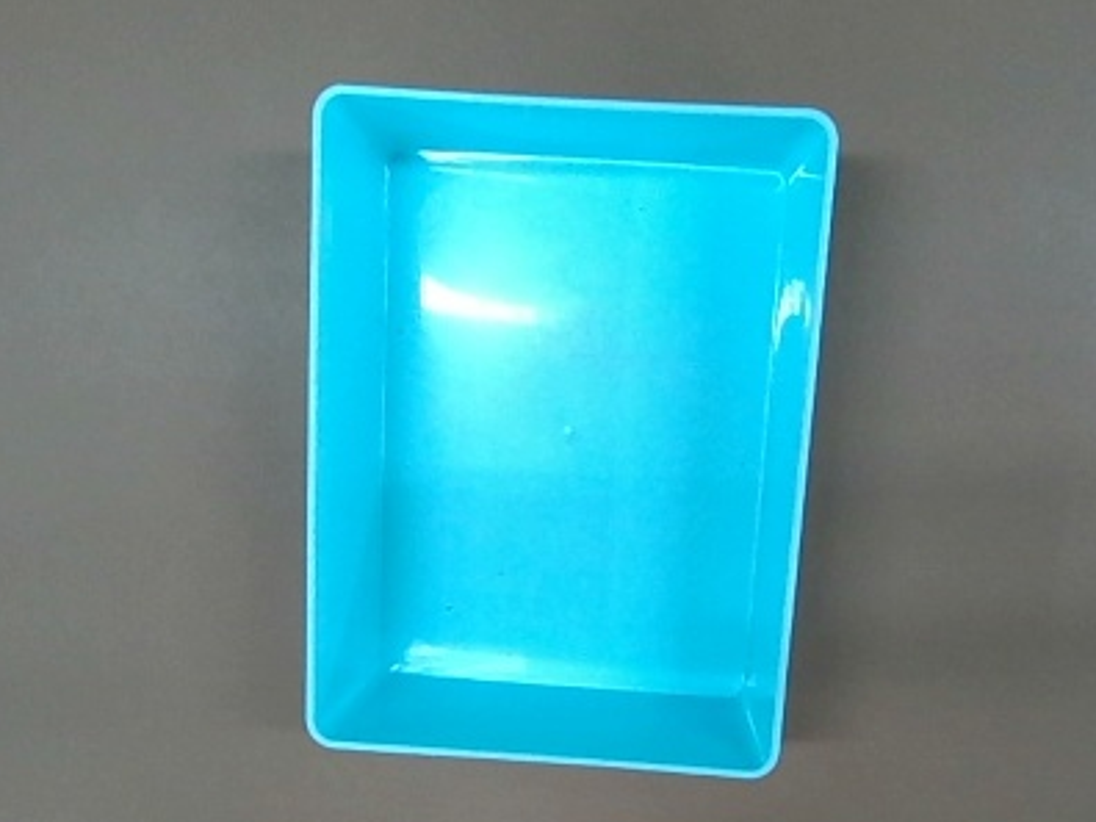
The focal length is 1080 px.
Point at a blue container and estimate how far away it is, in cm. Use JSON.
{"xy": [568, 291], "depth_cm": 60.0}
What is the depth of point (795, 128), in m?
0.499
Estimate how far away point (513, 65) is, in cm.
57.9
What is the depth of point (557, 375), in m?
0.609
